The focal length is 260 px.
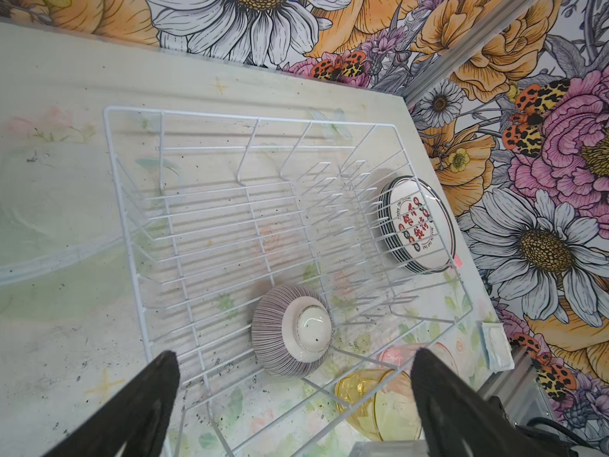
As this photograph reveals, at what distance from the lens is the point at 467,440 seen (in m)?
0.073

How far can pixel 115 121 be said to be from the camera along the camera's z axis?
336mm

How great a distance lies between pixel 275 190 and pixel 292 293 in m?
0.177

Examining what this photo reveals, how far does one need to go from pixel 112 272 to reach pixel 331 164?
401 millimetres

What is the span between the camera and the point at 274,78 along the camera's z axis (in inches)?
20.37

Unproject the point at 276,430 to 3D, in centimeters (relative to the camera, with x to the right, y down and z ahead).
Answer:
(-3.6, 23.7, 33.0)

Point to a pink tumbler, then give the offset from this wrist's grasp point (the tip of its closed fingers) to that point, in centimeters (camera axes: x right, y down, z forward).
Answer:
[396,354], offset (16.3, 15.8, 36.6)

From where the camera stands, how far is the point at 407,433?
32.2 centimetres

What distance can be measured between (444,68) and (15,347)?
0.977 meters

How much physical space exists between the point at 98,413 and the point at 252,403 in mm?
305

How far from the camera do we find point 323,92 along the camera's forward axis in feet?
1.929

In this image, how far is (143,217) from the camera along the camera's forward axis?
0.320 metres

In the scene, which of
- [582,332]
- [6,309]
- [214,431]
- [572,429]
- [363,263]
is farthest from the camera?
[572,429]

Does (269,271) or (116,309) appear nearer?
(116,309)

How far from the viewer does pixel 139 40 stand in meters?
0.403

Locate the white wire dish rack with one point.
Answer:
[115, 156]

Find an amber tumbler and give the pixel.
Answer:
[359, 391]

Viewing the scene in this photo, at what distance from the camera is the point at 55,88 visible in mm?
310

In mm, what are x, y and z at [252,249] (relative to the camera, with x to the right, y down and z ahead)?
(-78, 29, 383)

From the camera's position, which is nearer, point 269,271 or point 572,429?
point 269,271
